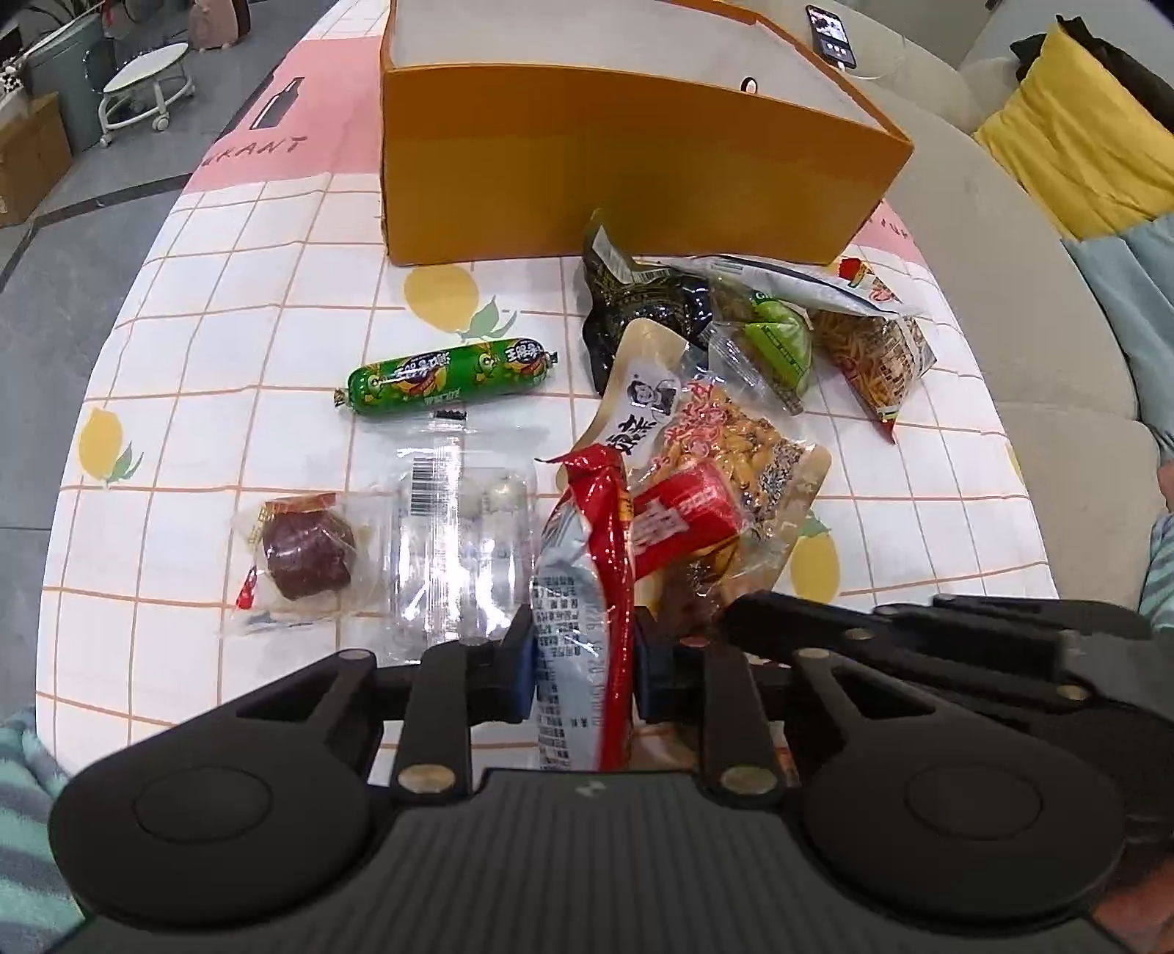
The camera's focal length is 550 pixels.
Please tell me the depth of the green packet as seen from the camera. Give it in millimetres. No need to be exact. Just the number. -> 233
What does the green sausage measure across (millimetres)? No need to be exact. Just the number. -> 23
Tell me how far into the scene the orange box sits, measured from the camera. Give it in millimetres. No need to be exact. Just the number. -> 231
